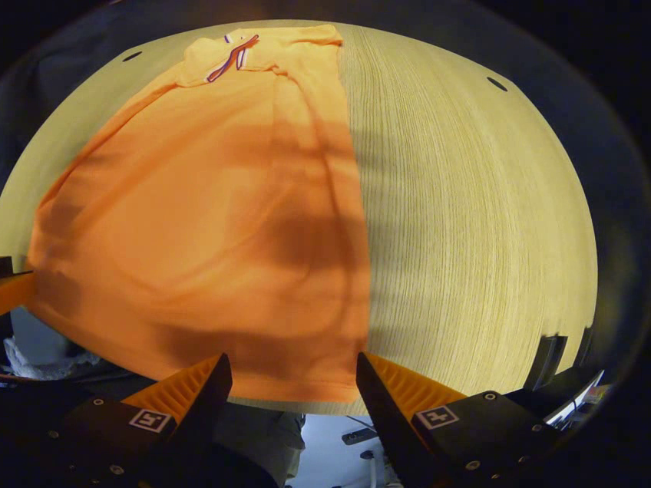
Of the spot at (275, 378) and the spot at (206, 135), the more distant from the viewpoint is the spot at (206, 135).
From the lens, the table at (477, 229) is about 181 millimetres away.
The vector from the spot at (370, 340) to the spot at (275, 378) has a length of 67 millimetres.
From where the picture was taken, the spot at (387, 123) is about 201 millimetres away.
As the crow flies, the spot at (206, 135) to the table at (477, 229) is 245 millimetres.
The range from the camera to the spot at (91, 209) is 138 millimetres.
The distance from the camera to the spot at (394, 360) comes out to 146 millimetres.
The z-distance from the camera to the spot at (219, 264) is 147 millimetres.
